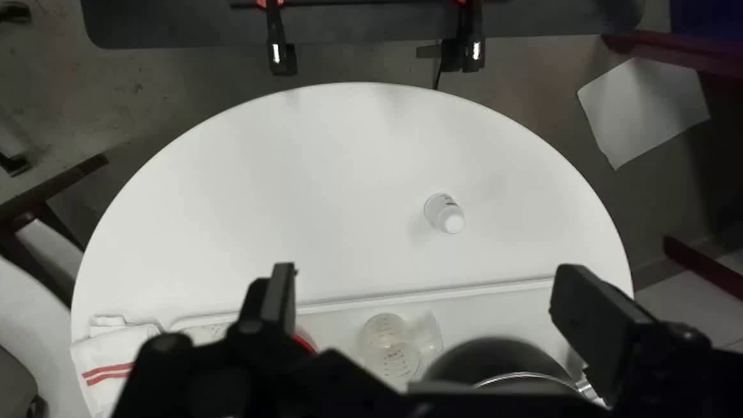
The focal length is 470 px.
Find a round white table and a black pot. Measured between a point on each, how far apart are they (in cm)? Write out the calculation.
Round white table: pixel (307, 188), depth: about 66.4 cm
Black pot: pixel (493, 361), depth: about 70.5 cm
Offset across the image: about 37.7 cm
Depth offset = 70.5 - 66.4 = 4.1 cm
Distance = sqrt(offset across the image^2 + depth offset^2) = sqrt(37.7^2 + 4.1^2) = 37.9 cm
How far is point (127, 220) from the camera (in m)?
0.680
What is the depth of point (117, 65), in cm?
134.4
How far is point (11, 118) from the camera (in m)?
1.393
